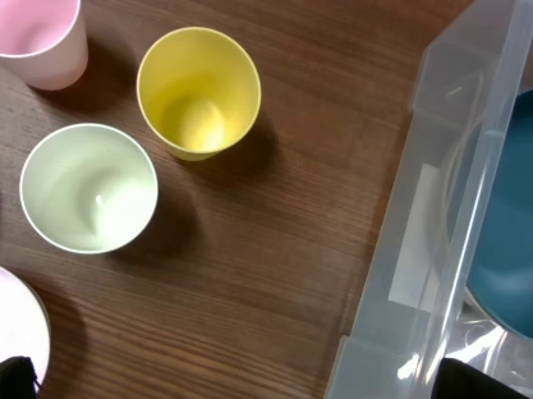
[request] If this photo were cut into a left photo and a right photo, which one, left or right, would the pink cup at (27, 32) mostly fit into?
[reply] left
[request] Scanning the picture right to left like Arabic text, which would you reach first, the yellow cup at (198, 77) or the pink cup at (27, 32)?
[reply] the yellow cup
